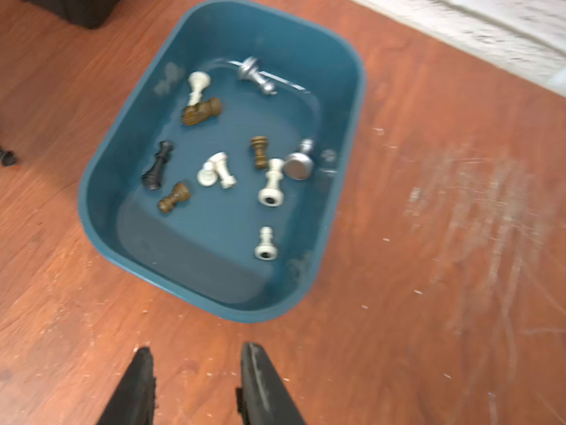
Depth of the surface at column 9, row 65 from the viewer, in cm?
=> 27.3 centimeters.
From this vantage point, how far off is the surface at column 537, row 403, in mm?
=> Around 298 millimeters.
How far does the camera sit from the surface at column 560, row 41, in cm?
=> 42.3 centimeters from the camera.
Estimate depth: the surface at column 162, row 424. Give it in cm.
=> It's 22.1 centimeters away.
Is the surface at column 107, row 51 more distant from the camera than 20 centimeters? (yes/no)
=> Yes.
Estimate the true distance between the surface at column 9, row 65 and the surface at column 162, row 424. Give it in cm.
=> Straight line: 34.2 centimeters.
